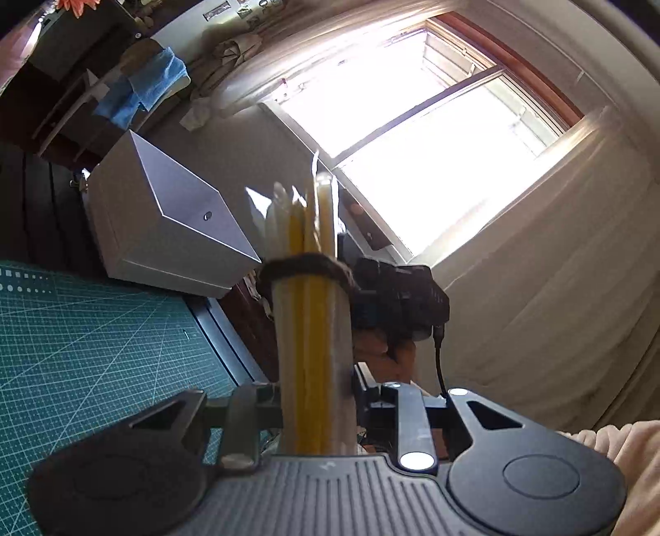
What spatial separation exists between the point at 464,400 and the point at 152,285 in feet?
1.456

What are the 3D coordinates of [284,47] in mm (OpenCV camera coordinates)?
(-221, -1275, 1149)

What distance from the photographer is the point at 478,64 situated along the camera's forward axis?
1.300 metres

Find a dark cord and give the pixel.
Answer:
(305, 268)

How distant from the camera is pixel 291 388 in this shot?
97mm

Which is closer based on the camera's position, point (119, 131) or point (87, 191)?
point (87, 191)

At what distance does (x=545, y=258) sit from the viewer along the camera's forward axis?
84.8 cm

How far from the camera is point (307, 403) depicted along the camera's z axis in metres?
0.095

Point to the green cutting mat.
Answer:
(83,351)

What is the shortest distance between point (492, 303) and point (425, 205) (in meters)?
0.590

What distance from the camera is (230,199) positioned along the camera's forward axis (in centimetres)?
129.8

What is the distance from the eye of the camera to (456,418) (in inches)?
3.11

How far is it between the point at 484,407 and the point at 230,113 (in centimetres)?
163.0

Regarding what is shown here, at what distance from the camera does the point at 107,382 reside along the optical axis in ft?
0.788

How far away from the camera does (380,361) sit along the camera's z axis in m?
0.257

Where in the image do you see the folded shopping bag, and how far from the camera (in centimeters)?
[313, 330], 10.0 centimeters

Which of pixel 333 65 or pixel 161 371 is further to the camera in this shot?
pixel 333 65

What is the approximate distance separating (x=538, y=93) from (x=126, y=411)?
2.131m

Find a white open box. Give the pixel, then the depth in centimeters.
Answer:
[164, 222], 32.1 centimeters

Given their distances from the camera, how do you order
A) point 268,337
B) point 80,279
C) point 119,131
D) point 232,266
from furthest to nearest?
point 119,131 > point 268,337 > point 232,266 > point 80,279

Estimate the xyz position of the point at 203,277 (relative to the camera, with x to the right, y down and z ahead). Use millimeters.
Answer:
(-211, -37, 488)
